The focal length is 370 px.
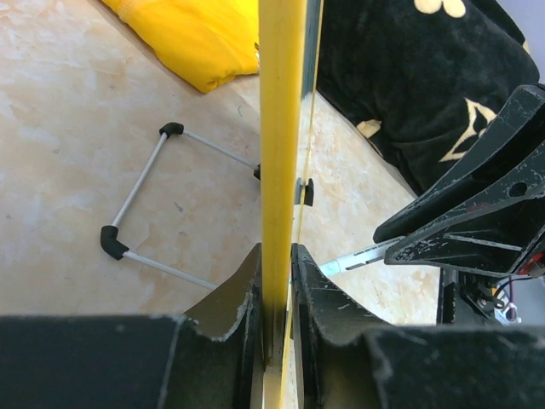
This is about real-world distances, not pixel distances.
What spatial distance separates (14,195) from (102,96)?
0.130m

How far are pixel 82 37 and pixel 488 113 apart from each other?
23.51 inches

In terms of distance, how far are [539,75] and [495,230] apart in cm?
65.8

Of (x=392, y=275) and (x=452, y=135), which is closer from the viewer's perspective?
(x=392, y=275)

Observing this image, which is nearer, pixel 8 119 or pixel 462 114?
pixel 8 119

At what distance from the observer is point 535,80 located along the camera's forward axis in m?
0.669

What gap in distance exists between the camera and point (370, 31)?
57.4 cm

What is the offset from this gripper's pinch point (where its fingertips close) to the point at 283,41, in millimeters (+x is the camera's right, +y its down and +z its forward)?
(-1, -46, -89)

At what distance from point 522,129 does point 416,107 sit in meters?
0.435

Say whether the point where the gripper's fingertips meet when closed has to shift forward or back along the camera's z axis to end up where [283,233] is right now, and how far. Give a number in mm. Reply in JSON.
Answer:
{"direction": "back", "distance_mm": 62}

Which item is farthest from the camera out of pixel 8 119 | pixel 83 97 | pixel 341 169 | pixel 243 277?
pixel 341 169

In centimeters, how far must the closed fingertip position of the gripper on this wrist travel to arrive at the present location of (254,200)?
22.9

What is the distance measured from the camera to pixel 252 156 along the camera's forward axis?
1.368ft

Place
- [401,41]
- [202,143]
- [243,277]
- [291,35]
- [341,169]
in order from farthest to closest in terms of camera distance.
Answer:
[401,41] → [341,169] → [202,143] → [243,277] → [291,35]

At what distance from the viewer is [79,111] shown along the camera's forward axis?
305 millimetres

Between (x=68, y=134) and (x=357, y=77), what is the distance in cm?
47.5

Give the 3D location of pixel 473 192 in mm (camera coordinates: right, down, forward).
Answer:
(119, -7, 215)

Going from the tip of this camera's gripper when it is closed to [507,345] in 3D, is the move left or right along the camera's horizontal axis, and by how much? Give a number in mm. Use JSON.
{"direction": "right", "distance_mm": 18}

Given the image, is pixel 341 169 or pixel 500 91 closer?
pixel 341 169

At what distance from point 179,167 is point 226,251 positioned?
0.090 metres

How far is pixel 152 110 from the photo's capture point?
359mm

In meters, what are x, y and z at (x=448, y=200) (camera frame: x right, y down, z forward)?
(0.105, -0.002, 0.217)

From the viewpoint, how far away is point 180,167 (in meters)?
0.339

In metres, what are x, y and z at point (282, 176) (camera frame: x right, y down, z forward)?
(0.002, -0.006, 0.078)

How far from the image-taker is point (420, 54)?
577 mm

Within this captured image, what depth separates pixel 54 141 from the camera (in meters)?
0.276

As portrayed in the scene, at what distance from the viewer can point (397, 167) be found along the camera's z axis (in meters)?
0.665
